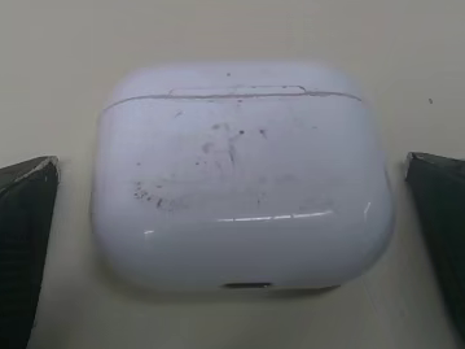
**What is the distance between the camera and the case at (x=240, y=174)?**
3.2 in from the camera.

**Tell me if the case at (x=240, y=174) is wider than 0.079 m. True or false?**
false

